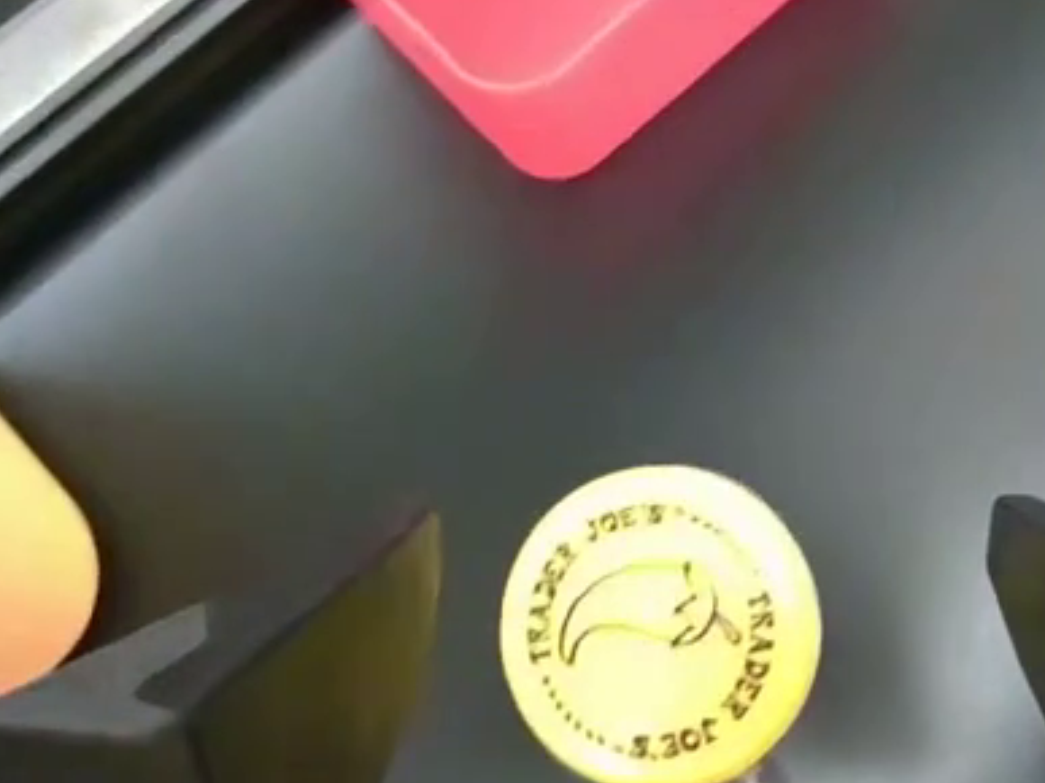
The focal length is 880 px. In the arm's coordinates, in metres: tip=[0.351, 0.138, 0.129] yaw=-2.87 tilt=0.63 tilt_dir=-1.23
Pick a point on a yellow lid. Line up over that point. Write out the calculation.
Yellow lid: pixel (657, 627)
Where the gripper would land: (715, 548)
Offset right in the image: about -0.009 m
Offset up in the image: about -0.011 m
Image right, in the arm's axes = (cos(yaw), sin(yaw)) = (cos(-2.87), sin(-2.87)) = (-0.963, -0.268)
Image up, in the arm's axes = (-sin(yaw), cos(yaw)) = (0.268, -0.963)
Move = offset right * image right + offset up * image up = -0.009 * (-0.963, -0.268) + (-0.011) * (0.268, -0.963) = (0.006, 0.013) m
New position = tip + move = (0.351, 0.138) + (0.006, 0.013) = (0.357, 0.151) m
Length of the move = sqrt(0.006^2 + 0.013^2) = 0.014 m
Lined up before the move (within 0.02 m)? 0.014 < 0.02, so yes
